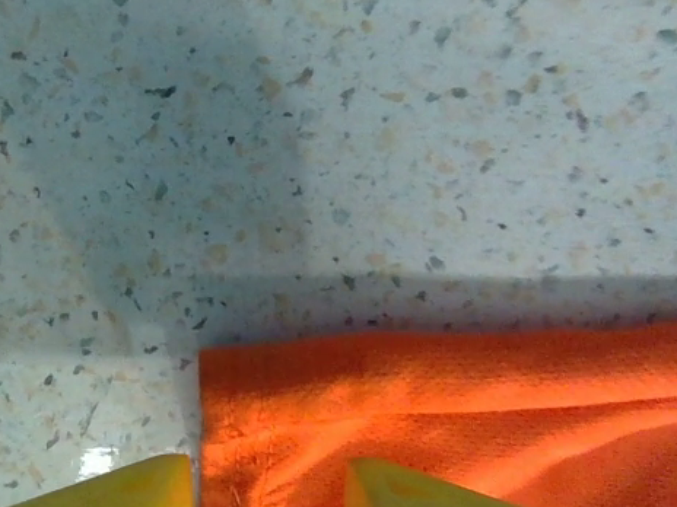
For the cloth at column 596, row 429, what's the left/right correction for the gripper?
68 millimeters to the right
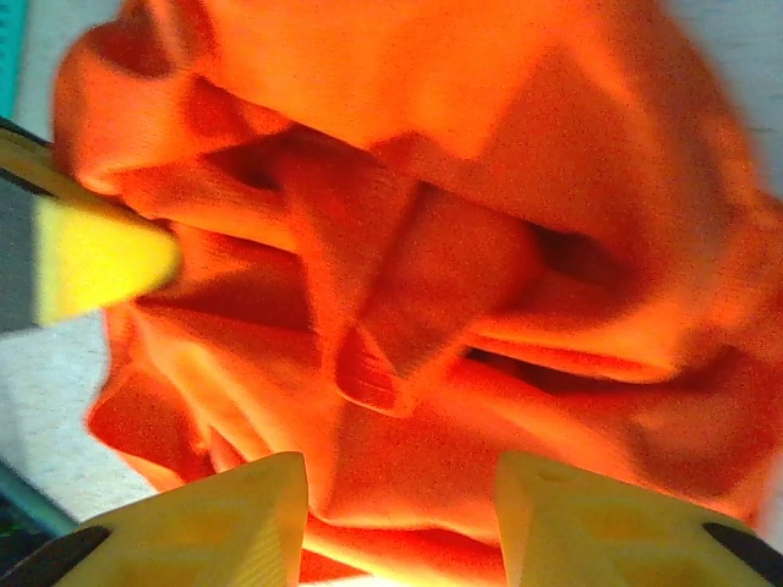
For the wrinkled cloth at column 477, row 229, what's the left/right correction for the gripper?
26 millimeters to the right
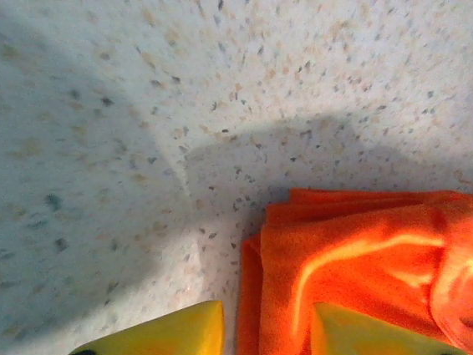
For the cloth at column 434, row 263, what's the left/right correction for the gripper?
64 millimeters to the right
